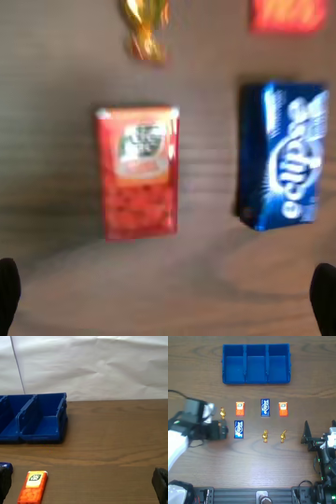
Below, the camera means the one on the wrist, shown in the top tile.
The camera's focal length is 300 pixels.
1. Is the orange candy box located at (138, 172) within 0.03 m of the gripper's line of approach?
yes
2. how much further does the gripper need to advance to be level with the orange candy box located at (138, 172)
0.063 m
